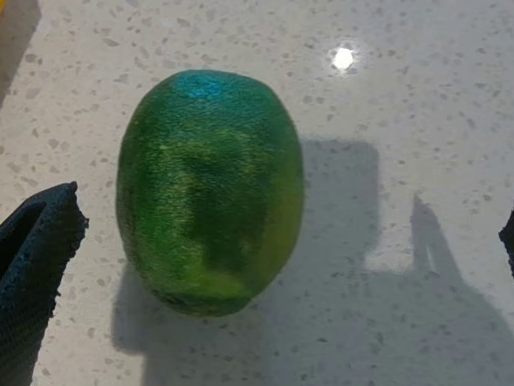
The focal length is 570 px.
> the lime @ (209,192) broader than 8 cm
no
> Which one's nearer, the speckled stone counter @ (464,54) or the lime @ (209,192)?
the lime
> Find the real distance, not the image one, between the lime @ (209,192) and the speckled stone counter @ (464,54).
16.4 cm
